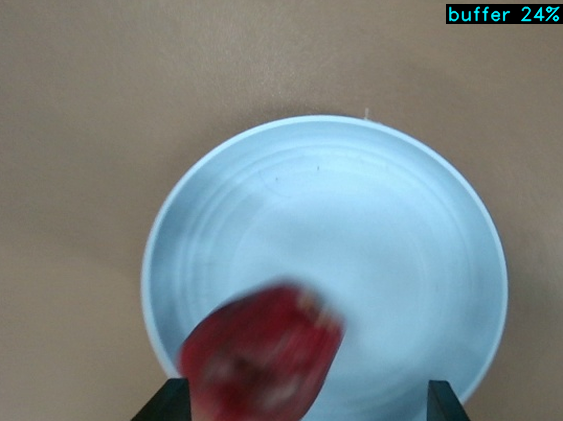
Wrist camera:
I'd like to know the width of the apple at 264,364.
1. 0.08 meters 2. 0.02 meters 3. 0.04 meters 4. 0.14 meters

1

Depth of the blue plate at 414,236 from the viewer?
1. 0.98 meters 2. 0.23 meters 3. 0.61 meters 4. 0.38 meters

2

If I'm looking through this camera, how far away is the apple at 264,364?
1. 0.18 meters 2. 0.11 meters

1

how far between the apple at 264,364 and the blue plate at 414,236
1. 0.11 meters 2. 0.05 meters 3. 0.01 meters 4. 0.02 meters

1

